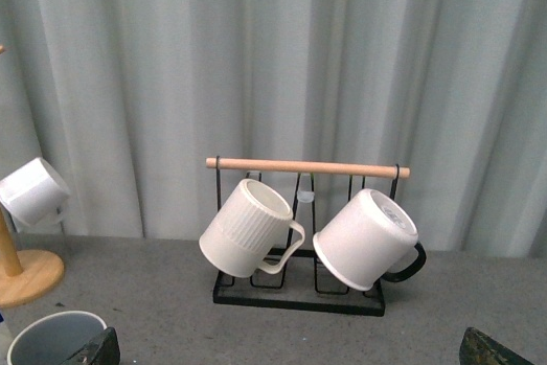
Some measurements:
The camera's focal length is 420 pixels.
(1) Find the depth of the cup near (254, 217). Report lengths in meters.
Solution: 0.468
